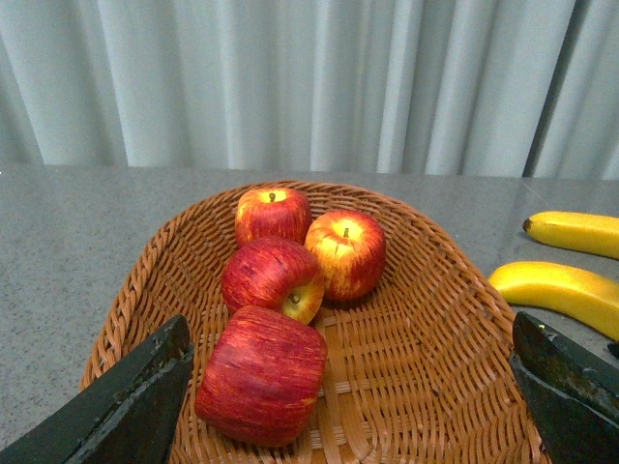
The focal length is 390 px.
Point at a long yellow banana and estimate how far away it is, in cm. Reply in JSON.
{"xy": [574, 292], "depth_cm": 31.9}
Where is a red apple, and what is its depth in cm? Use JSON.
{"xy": [346, 241], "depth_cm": 29.0}
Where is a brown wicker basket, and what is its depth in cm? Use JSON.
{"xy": [420, 389], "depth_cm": 25.0}
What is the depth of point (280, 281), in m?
0.247
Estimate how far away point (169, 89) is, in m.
0.589
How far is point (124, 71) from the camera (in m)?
0.549
